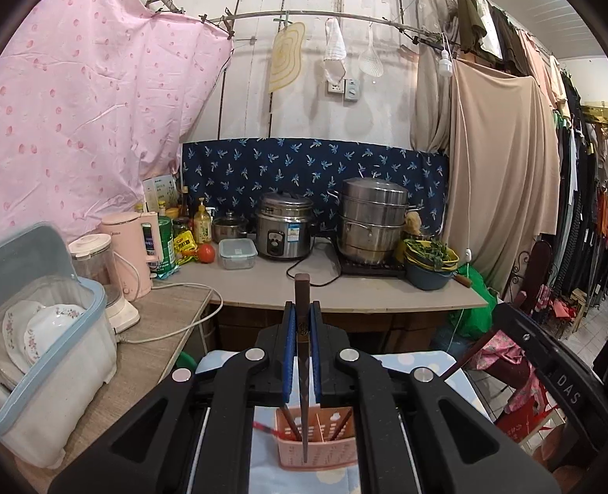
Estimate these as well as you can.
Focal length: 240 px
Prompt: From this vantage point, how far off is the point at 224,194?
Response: Maybe 1.196 m.

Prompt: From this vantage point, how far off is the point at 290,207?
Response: Maybe 0.934 m.

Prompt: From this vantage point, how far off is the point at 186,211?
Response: Maybe 1.035 m.

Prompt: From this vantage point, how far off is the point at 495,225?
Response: Maybe 1.056 m.

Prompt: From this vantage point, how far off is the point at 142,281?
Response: Maybe 0.602 m.

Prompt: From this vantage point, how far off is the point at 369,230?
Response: Maybe 0.865 m.

